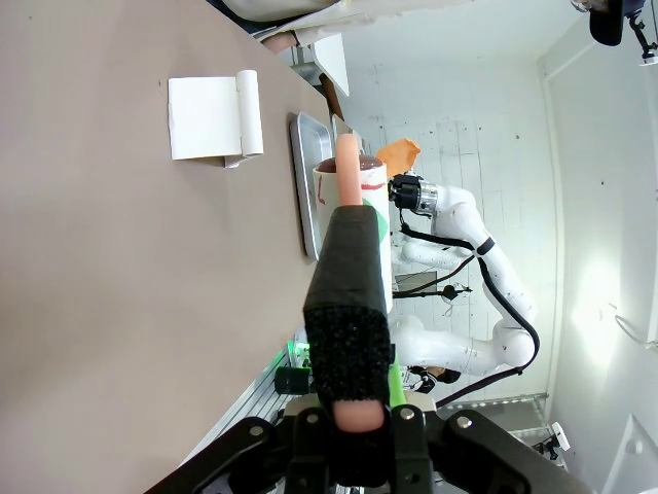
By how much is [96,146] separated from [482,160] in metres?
3.793

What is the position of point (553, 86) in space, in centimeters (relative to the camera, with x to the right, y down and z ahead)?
(222.5, -163.8, 298.2)

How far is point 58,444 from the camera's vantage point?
211 mm

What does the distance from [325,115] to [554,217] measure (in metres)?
3.253

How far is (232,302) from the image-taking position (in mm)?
522

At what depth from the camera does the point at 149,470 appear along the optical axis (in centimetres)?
30.5

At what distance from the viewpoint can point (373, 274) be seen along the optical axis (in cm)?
10.1

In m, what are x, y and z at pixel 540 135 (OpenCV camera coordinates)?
(2.178, -1.207, 3.304)

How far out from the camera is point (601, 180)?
2.383m

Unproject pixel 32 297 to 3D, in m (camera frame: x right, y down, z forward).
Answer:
(-0.222, 0.034, 0.216)

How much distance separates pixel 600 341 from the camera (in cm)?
247.4

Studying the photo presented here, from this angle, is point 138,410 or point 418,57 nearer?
point 138,410

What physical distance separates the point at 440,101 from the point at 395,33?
0.855 metres

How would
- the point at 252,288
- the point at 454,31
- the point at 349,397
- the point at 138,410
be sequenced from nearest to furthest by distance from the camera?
the point at 349,397 → the point at 138,410 → the point at 252,288 → the point at 454,31

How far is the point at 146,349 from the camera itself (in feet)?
1.115

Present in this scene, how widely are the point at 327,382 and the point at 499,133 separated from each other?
155.87 inches

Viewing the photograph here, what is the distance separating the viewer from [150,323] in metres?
0.349

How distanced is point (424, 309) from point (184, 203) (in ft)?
12.128

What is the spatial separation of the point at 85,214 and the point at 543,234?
4015mm

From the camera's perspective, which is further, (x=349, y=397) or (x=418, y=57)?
(x=418, y=57)

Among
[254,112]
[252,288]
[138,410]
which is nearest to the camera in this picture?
[138,410]

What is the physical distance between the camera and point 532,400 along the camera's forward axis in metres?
3.762

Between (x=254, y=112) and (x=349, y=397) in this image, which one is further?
(x=254, y=112)
